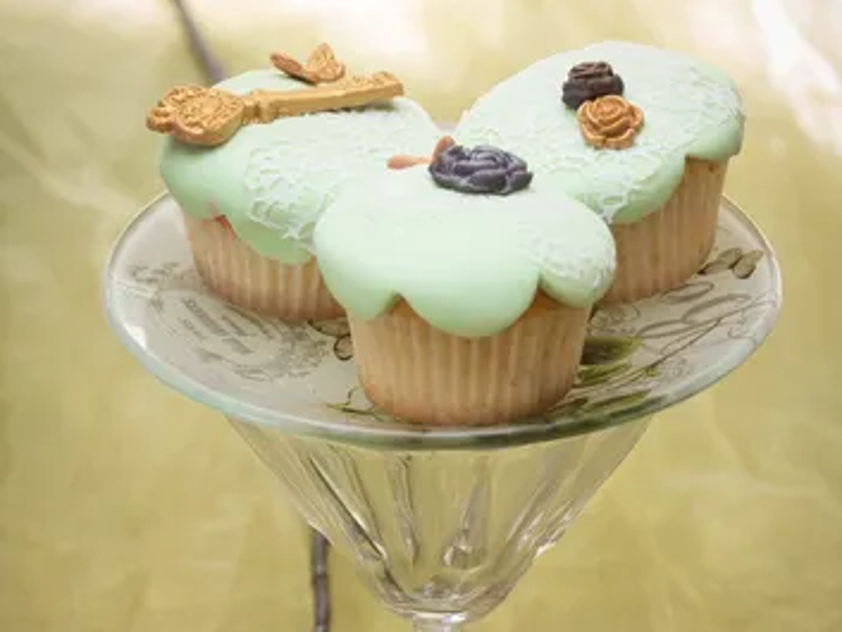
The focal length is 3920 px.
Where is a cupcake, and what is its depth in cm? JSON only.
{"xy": [463, 284], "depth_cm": 83.9}
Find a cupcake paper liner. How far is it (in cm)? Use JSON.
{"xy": [468, 366], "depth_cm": 84.6}
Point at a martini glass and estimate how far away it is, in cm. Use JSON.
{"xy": [449, 482], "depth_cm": 90.3}
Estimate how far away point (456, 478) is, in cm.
90.2
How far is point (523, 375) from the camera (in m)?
0.85
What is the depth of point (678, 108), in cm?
90.8
